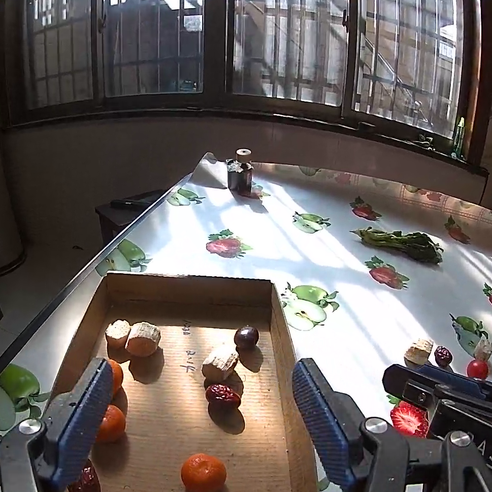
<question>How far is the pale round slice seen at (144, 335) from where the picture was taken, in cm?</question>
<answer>29.5</answer>
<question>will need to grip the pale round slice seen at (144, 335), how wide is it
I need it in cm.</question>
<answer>3.1</answer>
